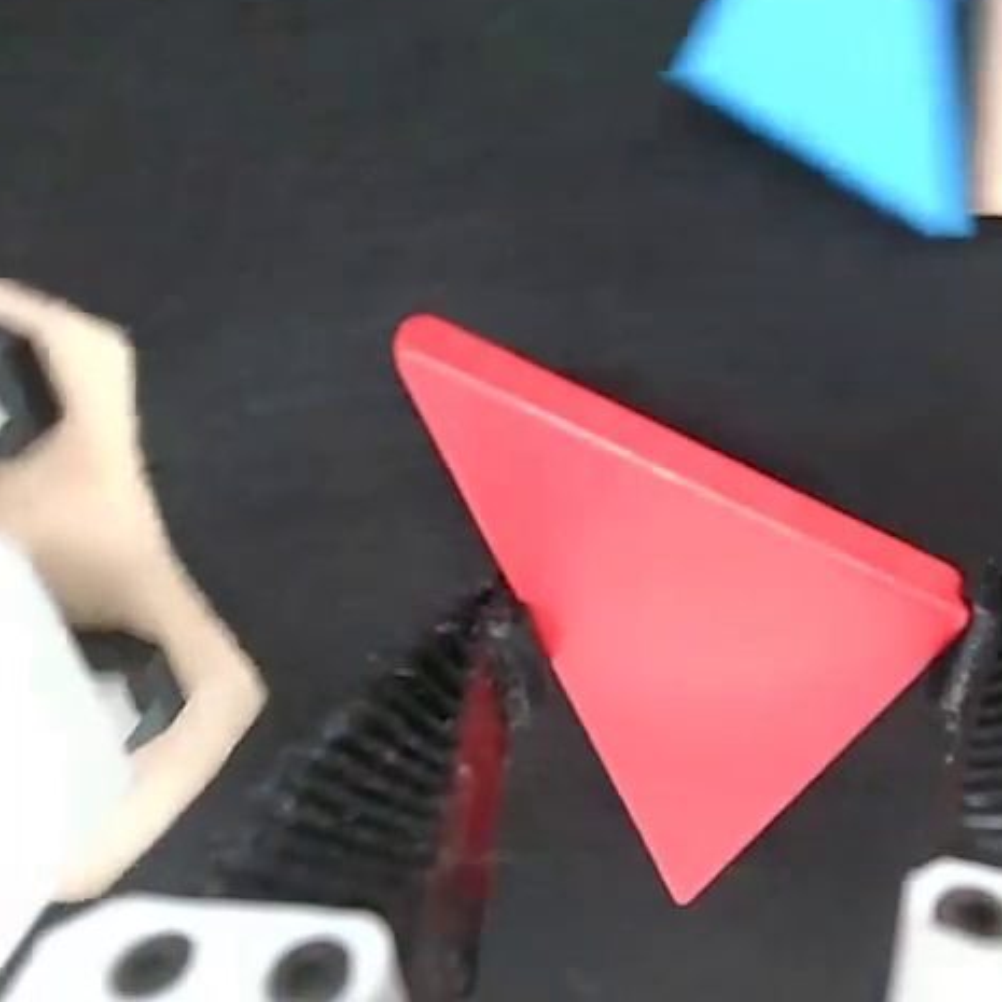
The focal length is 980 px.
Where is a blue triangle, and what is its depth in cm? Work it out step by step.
Pixel: (832, 59)
Edge pixels: (710, 102), (964, 102)
Size in the image = 964 - 710 = 254 px
Real size ~ 2.7 cm
Distance from the camera = focal length * real size / size in the image = 980 * 2.7 / 254 = 10.4 cm
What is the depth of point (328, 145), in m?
0.114
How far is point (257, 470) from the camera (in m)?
0.136
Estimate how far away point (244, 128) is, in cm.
11.3
